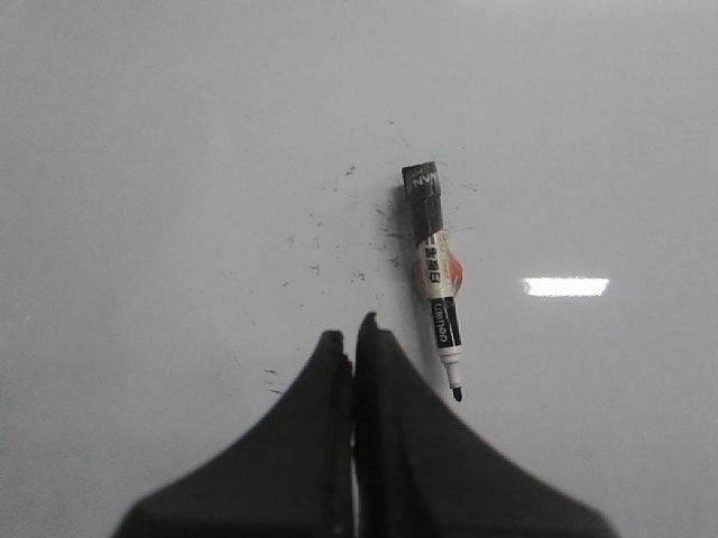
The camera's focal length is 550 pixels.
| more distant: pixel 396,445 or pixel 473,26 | pixel 473,26 |
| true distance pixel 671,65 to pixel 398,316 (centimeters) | 24.5 |
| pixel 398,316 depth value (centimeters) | 35.3 |
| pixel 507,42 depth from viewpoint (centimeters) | 37.7 |
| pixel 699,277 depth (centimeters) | 34.3 |
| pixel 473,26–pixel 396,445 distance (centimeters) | 35.8 |
